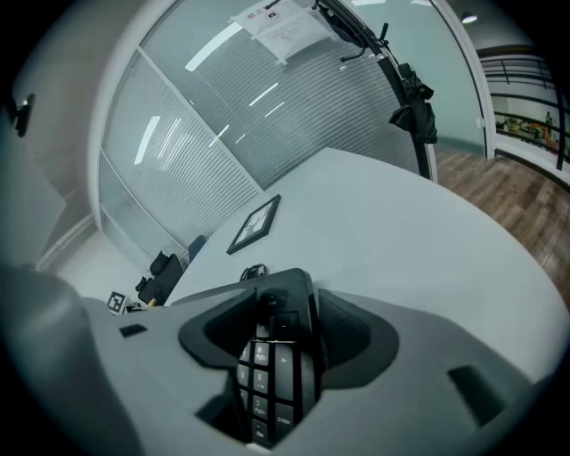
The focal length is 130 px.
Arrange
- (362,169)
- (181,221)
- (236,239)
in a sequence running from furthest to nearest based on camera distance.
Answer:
(181,221) > (236,239) > (362,169)

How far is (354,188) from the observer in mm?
201

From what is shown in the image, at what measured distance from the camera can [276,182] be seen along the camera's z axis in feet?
2.434

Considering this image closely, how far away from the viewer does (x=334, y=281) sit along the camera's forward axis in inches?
4.47

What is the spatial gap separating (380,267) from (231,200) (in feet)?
2.996

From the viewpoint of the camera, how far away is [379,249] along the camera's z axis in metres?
0.105

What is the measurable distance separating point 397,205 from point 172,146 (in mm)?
1148

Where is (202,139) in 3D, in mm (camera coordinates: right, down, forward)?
(-499, -501, 643)

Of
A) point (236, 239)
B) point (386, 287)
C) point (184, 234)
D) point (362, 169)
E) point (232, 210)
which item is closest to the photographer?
point (386, 287)

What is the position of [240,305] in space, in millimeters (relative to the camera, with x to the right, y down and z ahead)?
(-32, 57, 82)

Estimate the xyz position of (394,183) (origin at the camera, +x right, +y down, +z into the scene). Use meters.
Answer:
(0.145, -0.054, 0.147)

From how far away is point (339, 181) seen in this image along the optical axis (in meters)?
0.256

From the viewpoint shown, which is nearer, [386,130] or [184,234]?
[386,130]

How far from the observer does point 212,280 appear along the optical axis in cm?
29.8

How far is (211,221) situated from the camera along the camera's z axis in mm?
975

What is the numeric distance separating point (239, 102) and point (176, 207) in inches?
36.31

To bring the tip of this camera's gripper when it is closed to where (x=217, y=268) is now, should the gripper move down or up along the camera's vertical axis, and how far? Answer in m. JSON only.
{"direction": "down", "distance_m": 0.073}

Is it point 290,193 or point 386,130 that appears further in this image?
point 386,130

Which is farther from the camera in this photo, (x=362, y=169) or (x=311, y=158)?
(x=311, y=158)

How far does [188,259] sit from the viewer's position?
1.286 meters

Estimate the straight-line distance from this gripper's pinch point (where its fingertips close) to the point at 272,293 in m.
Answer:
0.011

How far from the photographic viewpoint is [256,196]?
0.824 meters

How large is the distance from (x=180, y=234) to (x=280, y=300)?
143.1cm

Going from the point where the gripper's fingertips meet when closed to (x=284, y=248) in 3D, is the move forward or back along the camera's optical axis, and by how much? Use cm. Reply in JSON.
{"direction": "forward", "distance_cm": 10.2}

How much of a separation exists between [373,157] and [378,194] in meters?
0.692

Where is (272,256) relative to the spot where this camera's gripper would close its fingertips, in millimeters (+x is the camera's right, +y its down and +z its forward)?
(-16, 2, 106)

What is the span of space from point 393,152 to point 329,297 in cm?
90.6
